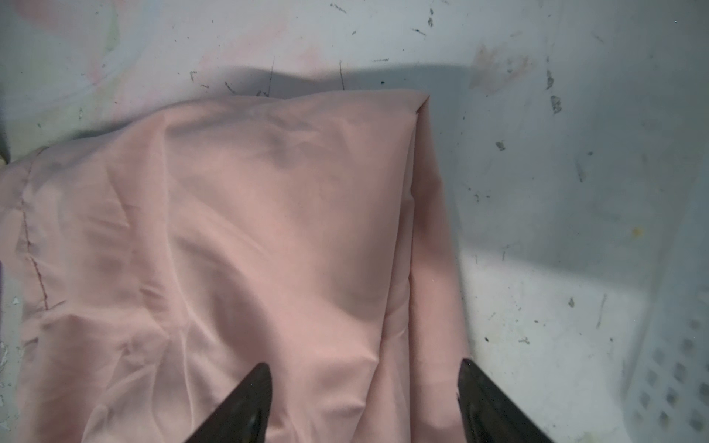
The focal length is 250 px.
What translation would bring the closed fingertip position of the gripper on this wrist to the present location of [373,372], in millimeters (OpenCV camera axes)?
(8, 19, 37)

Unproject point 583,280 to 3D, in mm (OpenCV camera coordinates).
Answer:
(122, 26, 137)

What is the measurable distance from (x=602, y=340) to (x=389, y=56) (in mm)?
192

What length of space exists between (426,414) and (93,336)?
0.684ft

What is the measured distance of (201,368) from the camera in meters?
0.133

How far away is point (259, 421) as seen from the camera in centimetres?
8.9

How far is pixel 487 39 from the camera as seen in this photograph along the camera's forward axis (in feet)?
0.448

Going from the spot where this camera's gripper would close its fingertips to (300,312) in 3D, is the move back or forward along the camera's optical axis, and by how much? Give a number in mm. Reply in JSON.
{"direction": "forward", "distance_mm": 34}

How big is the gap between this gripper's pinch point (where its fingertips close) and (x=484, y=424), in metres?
0.043

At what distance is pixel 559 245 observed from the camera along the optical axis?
13.8cm

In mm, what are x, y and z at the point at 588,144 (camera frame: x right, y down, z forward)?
(120, -42, 131)

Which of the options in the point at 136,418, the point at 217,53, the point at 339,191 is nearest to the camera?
the point at 339,191

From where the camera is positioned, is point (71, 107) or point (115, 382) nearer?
point (115, 382)

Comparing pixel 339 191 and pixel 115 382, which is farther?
pixel 115 382

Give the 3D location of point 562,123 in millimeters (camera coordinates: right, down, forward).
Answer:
(108, -53, 133)

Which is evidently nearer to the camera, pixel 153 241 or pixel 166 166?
pixel 166 166

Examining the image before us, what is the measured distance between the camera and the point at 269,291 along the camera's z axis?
0.426ft

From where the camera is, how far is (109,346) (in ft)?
0.502

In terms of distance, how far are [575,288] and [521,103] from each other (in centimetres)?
9.9

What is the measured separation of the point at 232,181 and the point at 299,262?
48mm

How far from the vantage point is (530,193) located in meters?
0.139

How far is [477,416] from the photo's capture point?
0.080m

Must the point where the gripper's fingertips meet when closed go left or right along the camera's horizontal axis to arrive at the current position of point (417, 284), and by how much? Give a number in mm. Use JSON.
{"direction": "right", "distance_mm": 36}

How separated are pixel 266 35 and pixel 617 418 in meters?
0.298

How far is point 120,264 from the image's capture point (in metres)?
0.143

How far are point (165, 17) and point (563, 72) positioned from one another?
253 mm

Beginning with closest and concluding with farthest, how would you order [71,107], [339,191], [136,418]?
[339,191]
[136,418]
[71,107]
